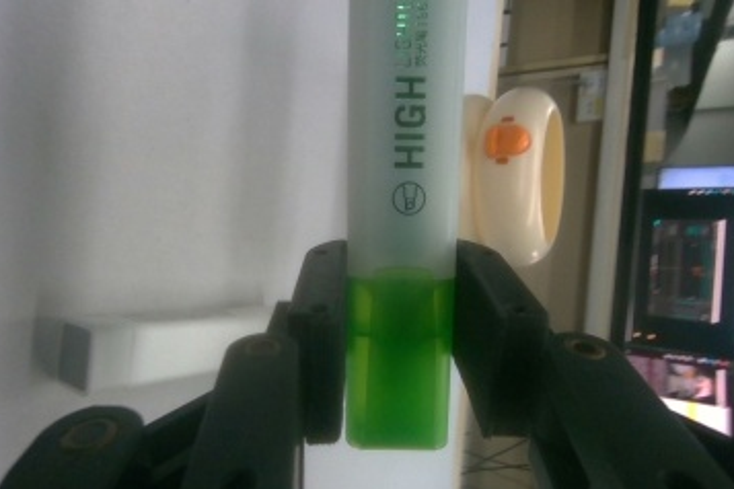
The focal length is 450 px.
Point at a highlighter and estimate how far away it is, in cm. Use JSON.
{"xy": [406, 46], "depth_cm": 7.7}
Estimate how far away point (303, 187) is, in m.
0.22
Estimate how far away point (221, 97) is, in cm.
17.6
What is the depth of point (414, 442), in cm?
8.6
